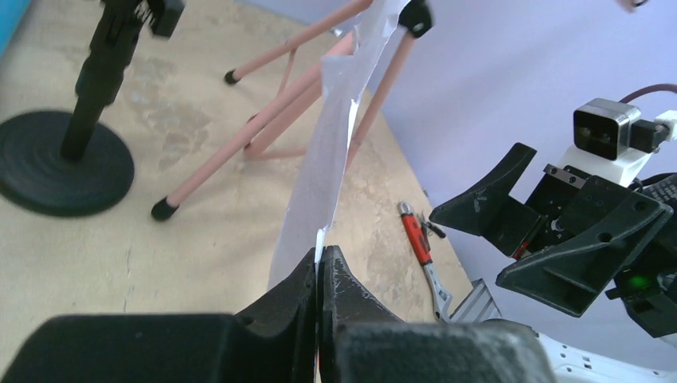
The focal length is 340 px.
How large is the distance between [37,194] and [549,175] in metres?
0.459

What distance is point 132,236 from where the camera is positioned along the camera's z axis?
33.6 cm

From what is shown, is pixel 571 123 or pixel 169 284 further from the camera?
pixel 571 123

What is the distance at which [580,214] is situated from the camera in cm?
28.4

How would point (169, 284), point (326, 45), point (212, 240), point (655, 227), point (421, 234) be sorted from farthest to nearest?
point (326, 45), point (421, 234), point (212, 240), point (169, 284), point (655, 227)

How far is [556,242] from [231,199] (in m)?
0.361

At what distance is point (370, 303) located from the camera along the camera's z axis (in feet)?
0.284

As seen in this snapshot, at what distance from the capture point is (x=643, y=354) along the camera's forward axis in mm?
640

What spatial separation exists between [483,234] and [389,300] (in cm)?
25.5

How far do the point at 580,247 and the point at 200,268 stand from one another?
1.151 ft

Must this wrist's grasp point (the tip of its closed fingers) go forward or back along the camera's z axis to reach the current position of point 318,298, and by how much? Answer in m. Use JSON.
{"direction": "back", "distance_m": 0.048}

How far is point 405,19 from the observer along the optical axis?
0.293m

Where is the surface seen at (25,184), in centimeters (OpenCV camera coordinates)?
(-26.6, -0.9, 28.4)

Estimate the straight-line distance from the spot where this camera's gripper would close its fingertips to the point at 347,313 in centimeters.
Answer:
7.0

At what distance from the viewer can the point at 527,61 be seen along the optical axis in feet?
2.215

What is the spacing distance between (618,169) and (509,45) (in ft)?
1.658

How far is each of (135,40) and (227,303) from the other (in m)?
0.266

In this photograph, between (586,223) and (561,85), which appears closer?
(586,223)

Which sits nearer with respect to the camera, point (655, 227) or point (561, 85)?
point (655, 227)

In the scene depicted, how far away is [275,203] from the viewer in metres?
0.485

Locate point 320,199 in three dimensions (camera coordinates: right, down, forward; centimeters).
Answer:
(-1.0, 0.2, 14.3)

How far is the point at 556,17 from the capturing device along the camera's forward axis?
63.5 cm

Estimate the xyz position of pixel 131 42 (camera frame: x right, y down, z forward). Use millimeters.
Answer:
(-138, -99, 220)

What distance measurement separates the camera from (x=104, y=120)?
36.9 cm

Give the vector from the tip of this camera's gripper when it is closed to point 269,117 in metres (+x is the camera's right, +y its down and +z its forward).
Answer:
(-0.061, -0.096, 0.169)

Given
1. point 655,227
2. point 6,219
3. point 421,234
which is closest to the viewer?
point 655,227

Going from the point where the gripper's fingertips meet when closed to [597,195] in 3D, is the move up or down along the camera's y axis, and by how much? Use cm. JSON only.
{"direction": "up", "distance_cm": 2.5}
